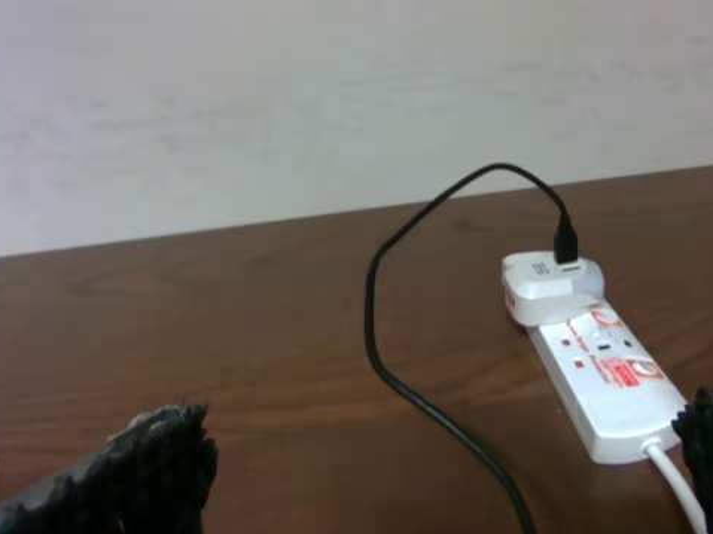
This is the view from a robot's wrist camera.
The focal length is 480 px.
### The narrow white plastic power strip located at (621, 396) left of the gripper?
No

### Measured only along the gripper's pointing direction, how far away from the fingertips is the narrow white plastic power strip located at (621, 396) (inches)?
Approx. 6.2 inches

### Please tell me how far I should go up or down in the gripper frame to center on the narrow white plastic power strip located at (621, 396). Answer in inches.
Down by 4.7 inches

